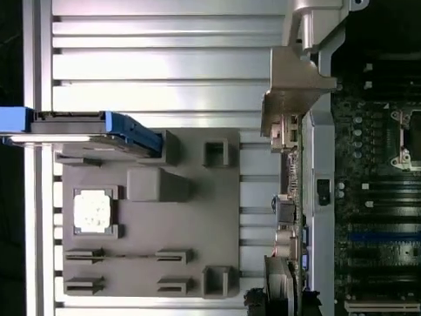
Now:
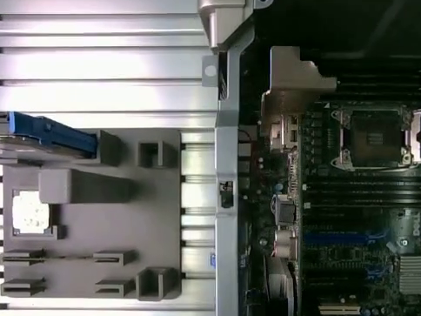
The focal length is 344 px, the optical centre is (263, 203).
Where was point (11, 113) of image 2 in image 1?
[108, 112]
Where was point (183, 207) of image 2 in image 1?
[241, 206]
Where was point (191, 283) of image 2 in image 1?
[249, 281]
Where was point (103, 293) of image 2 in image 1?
[164, 292]
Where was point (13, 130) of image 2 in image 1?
[109, 128]
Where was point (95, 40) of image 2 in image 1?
[153, 40]
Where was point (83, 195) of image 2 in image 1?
[166, 193]
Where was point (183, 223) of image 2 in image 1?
[242, 222]
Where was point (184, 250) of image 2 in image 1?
[242, 249]
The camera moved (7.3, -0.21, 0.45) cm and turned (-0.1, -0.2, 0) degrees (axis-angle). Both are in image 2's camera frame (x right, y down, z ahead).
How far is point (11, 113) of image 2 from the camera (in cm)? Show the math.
In image 1: (108, 112)
Lens distortion: small
With the camera's turn undone = (108, 112) rotated by (0.1, 0.2, 0) degrees = (109, 112)
Shift in x = 109 - 11 = 98 px
Pixels from centre = 109 - 263 = -154 px
Depth = (focal length · move right - pixels from centre · move ahead) / shift = (344 · 7.3 - (-154) · 0.45) / 98 = (2511.2 - (-69.3)) / 98 = 2580.5 / 98 = 26.3 cm
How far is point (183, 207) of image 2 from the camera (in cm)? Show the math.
In image 1: (241, 206)
Lens distortion: small
With the camera's turn undone = (241, 206) rotated by (0.1, 0.2, 0) degrees = (242, 205)
Shift in x = 242 - 183 = 59 px
Pixels from centre = 242 - 263 = -21 px
Depth = (focal length · move right - pixels from centre · move ahead) / shift = (344 · 7.3 - (-21) · 0.45) / 59 = (2511.2 - (-9.45)) / 59 = 2520.65 / 59 = 42.7 cm
